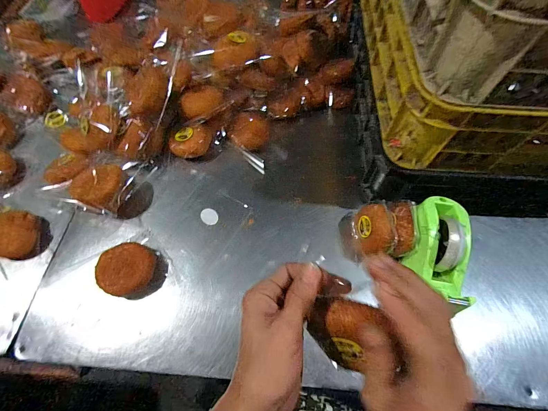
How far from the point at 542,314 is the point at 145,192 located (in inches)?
29.78

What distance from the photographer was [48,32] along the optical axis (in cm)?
82.0

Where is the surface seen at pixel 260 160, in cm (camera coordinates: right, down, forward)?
(-3.0, -10.1, 62.0)

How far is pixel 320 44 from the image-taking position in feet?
2.190

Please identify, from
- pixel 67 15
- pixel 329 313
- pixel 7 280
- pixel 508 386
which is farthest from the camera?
pixel 67 15

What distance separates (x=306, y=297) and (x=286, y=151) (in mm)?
455

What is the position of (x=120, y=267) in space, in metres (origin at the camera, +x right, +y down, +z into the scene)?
(-0.256, 0.104, 0.463)

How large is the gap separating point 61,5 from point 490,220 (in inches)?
51.54

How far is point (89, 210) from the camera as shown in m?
0.521

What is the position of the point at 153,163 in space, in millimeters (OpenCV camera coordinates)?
(-249, -86, 574)

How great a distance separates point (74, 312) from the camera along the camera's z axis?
1.565 feet

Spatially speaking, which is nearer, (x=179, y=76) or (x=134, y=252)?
(x=134, y=252)

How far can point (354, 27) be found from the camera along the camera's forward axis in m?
0.736

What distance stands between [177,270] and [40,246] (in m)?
0.270

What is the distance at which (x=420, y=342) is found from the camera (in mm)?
157

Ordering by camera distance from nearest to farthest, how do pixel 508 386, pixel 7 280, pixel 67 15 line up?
pixel 508 386
pixel 7 280
pixel 67 15

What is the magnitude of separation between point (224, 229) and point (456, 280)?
40.1cm

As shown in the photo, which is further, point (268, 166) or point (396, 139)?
point (268, 166)

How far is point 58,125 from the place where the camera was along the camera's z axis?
24.65 inches

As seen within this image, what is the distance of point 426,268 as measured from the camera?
430mm

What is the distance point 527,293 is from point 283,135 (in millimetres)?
553

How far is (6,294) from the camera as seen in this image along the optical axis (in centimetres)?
48.6

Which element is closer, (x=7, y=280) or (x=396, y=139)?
(x=396, y=139)
